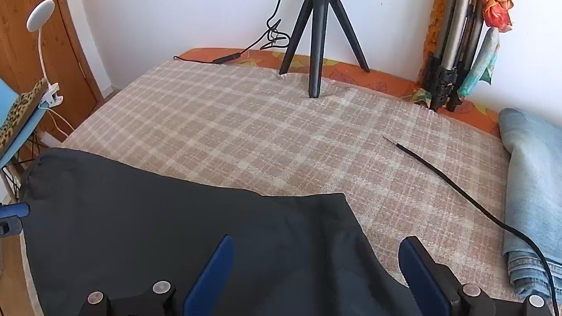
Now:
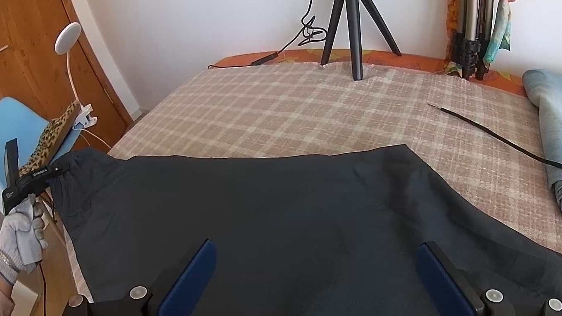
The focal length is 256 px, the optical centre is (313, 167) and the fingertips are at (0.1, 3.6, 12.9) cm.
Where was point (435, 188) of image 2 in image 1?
[360, 255]
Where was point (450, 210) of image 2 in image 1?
[372, 283]
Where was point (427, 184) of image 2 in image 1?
[352, 249]
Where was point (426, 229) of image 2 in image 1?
[343, 299]
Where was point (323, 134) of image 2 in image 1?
[259, 160]
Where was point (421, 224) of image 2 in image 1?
[338, 292]
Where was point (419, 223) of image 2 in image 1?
[336, 291]
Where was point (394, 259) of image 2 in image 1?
out of view
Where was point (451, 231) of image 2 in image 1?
[370, 305]
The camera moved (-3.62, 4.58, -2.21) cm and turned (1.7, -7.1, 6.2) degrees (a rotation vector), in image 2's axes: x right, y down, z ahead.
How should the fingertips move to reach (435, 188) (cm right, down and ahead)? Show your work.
Same point in image 1: (360, 255)
Lens distortion: small
Without the rotation = (360, 255) rotated by (-1.7, 7.1, -6.2) degrees = (405, 259)
Parallax in y = 259 − 188 = 71 px
Pixels from centre = 259 − 167 = 92 px
Depth = (focal length × move down − pixels from centre × move ahead) / parallax = (256 × 4.58 − 92 × (-2.21)) / 71 = (1172.48 − (-203.32)) / 71 = 1375.8 / 71 = 19.4 cm
Right of the camera ≈ 10.1 cm
Down from the camera ≈ 1.7 cm
Offset = (right, down, depth) − fingertips = (10.1, 1.7, 19.4) − (0.1, 3.6, 12.9) = (10.0, -1.9, 6.5) cm
Would closing now pinch that exact spot? no
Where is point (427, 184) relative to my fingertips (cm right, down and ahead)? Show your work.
Same point in image 1: (352, 249)
Lens distortion: small
Without the rotation = (352, 249) rotated by (-1.7, 7.1, -6.2) degrees = (395, 253)
Parallax in y = 253 − 184 = 69 px
Pixels from centre = 253 − 167 = 86 px
Depth = (focal length × move down − pixels from centre × move ahead) / parallax = (256 × 4.58 − 86 × (-2.21)) / 69 = (1172.48 − (-190.06)) / 69 = 1362.54 / 69 = 19.7 cm
Right of the camera ≈ 9.4 cm
Down from the camera ≈ 1.4 cm
Offset = (right, down, depth) − fingertips = (9.4, 1.4, 19.7) − (0.1, 3.6, 12.9) = (9.3, -2.2, 6.8) cm
Would closing now pinch that exact spot? no
